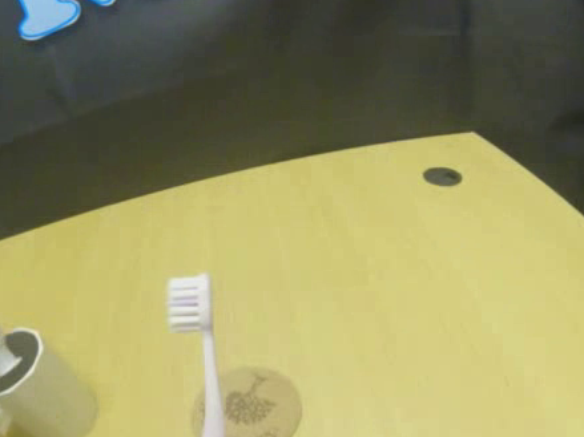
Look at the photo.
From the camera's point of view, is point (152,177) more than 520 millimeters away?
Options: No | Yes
Yes
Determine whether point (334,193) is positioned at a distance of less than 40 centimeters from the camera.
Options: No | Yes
No
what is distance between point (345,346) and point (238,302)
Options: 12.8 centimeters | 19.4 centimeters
12.8 centimeters
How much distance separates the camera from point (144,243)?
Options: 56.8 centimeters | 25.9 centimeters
56.8 centimeters
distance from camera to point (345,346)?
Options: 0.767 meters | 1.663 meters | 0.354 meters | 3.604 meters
0.354 meters
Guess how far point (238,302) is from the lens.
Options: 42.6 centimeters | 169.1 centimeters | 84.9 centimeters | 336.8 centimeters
42.6 centimeters
